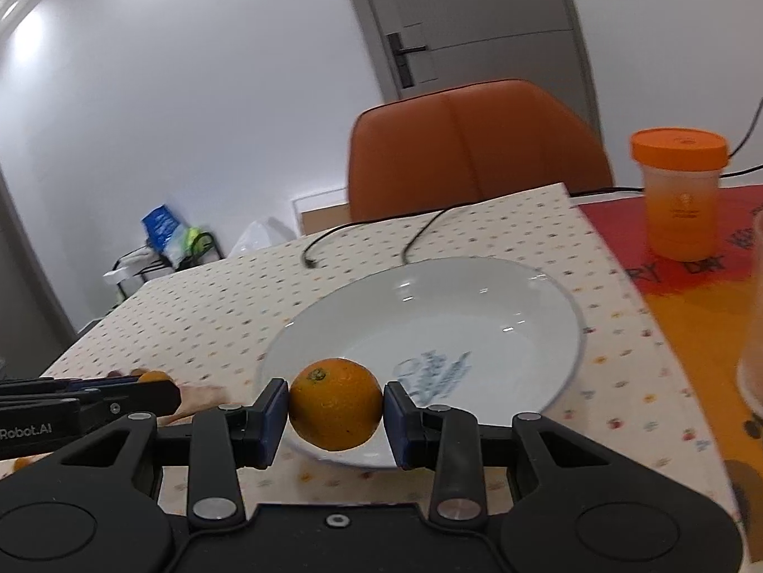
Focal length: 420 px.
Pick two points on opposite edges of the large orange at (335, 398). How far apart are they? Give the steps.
True span ≈ 3.1 cm
Opposite edges: (335, 358), (335, 450)
Apparent span = 450 - 358 = 92 px
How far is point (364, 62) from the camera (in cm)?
153.7
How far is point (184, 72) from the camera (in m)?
1.69
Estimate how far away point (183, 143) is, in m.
1.87
